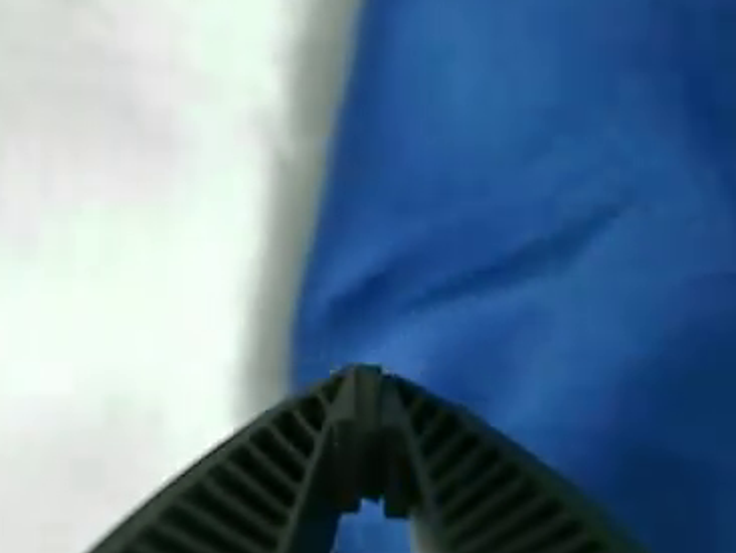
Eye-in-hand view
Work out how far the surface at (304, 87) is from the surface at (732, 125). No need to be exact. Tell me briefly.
The distance is about 0.08m.
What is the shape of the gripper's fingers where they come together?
A ridged, pointed peak
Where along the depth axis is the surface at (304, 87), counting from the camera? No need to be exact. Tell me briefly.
Around 0.17m.
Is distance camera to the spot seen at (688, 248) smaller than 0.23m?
yep
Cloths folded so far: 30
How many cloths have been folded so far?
30 cloths
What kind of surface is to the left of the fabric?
A plain white surface
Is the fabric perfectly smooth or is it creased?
The fabric is creased, with a fold running diagonally across it.
